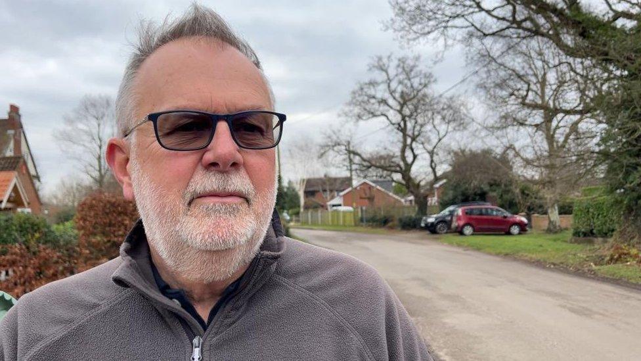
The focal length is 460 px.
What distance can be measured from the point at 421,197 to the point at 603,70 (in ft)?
66.6

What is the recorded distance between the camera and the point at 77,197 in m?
29.5

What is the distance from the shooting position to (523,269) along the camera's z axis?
11875 mm

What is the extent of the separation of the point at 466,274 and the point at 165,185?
10671 mm

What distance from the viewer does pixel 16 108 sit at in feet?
124

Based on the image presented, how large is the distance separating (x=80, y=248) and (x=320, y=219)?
43604 mm

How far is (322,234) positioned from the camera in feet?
101

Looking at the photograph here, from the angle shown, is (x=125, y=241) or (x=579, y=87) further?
(x=579, y=87)

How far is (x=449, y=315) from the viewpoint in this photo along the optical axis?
23.5ft

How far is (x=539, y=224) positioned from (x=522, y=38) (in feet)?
55.7

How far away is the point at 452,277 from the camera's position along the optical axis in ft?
35.1

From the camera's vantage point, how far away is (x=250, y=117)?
161 cm

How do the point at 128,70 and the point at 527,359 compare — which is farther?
the point at 527,359

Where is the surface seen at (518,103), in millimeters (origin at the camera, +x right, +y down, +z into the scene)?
(6459, -2506, 14867)

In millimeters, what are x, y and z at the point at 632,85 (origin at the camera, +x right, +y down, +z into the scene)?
(7291, -2213, 10664)

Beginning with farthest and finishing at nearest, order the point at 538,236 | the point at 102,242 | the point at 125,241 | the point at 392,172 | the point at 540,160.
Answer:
the point at 392,172 → the point at 538,236 → the point at 540,160 → the point at 102,242 → the point at 125,241

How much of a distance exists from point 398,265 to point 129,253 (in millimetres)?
11833

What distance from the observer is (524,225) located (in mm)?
24062

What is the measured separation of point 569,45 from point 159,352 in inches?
550

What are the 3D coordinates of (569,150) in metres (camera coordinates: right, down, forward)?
(6.85, -0.83, 12.53)

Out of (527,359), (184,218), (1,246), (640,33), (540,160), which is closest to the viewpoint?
(184,218)

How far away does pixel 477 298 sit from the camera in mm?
8359

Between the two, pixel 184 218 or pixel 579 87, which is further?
pixel 579 87
